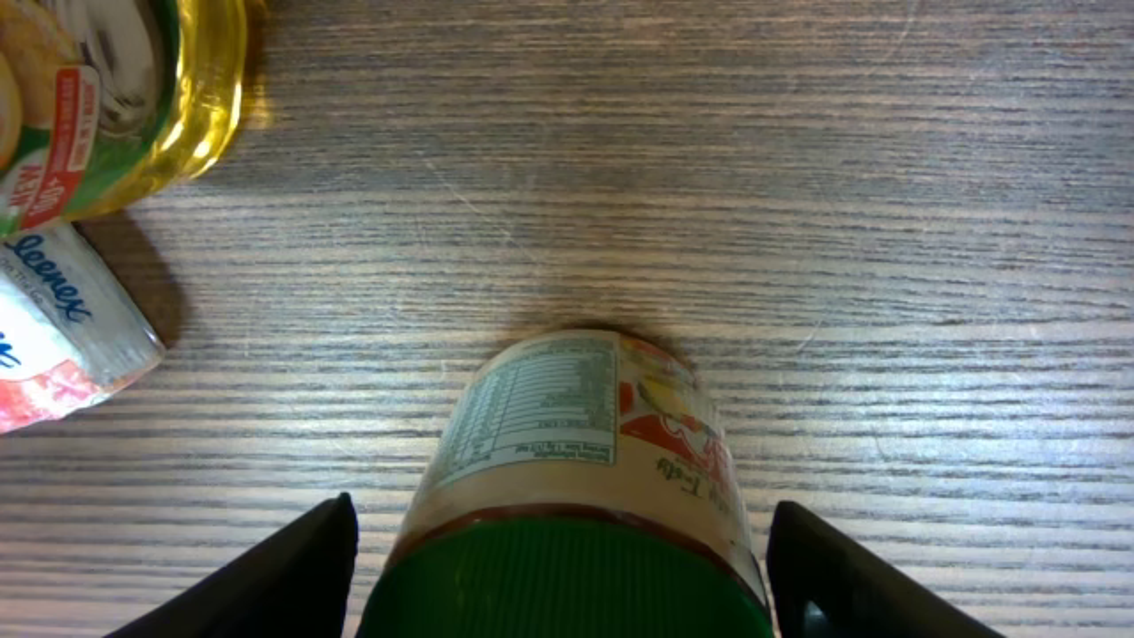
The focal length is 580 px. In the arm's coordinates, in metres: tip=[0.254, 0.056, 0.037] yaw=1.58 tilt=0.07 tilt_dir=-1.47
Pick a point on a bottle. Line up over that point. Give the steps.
Bottle: at (119, 68)
Where the gripper would land: (577, 371)
Error right in the picture: about -0.069 m
Error up in the picture: about 0.070 m
Picture right, in the arm's axes = (cos(yaw), sin(yaw)) = (cos(1.58), sin(1.58)) = (-0.009, 1.000)
Picture up, in the arm's axes = (-sin(yaw), cos(yaw)) = (-1.000, -0.009)
Move = error right * picture right + error up * picture up = -0.069 * (-0.009, 1.000) + 0.070 * (-1.000, -0.009) = (-0.069, -0.070) m
New position = tip + move = (0.254, 0.056) + (-0.069, -0.070) = (0.185, -0.014) m
Length of the move = sqrt((-0.069)^2 + (-0.070)^2) = 0.098 m
Already lined up (within 0.02 m)? 0.098 >= 0.02, so no
